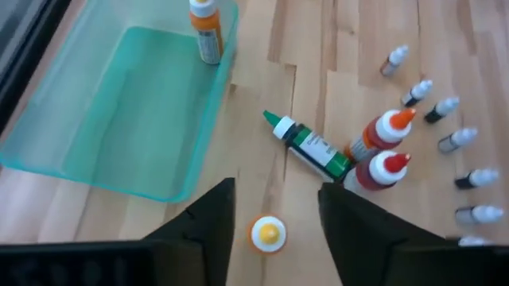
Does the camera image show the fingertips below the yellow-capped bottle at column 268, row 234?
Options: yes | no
no
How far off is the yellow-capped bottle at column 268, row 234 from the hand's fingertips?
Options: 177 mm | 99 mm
99 mm
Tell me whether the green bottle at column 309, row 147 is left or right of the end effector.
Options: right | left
right
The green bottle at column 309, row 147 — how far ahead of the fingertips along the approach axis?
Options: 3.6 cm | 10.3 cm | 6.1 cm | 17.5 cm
17.5 cm
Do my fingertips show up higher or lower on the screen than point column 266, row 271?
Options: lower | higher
higher
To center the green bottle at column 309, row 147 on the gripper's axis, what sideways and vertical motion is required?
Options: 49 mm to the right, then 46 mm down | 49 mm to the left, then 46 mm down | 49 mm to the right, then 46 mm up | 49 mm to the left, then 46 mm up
49 mm to the right, then 46 mm down
